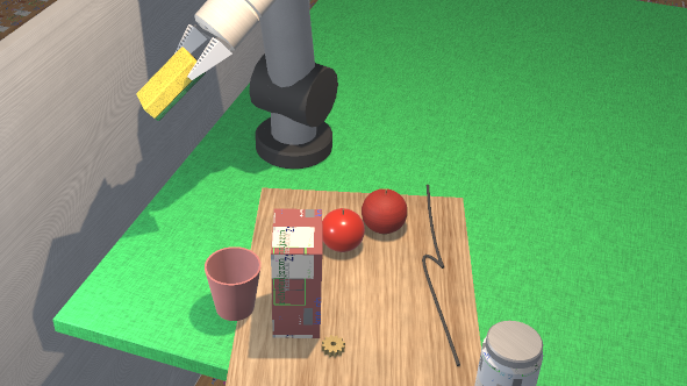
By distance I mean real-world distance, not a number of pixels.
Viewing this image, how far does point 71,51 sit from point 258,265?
18.74 inches

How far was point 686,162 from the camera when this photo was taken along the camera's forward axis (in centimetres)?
160.1

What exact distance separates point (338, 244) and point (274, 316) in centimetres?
18.9

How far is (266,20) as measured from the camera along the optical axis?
1.374 metres

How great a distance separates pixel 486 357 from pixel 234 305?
14.21 inches

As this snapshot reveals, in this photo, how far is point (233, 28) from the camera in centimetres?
118.6

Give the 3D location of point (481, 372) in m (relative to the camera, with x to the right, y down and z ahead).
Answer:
(0.176, 0.229, 1.103)

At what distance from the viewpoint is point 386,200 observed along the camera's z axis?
4.485ft

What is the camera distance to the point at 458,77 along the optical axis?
1.821 m

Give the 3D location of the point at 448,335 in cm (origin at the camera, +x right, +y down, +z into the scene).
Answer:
(14.8, 20.2, 122.8)

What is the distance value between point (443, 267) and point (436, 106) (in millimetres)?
480

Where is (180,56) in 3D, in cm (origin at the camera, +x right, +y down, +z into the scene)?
(-22.9, -19.2, 120.4)

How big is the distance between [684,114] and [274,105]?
33.07 inches

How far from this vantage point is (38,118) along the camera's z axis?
4.328 ft

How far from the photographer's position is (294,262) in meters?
1.131

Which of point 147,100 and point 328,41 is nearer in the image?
point 147,100

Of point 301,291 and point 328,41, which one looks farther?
point 328,41

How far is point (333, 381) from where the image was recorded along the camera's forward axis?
116.1 cm

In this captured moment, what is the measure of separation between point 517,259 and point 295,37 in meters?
0.504

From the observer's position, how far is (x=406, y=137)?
163.3cm
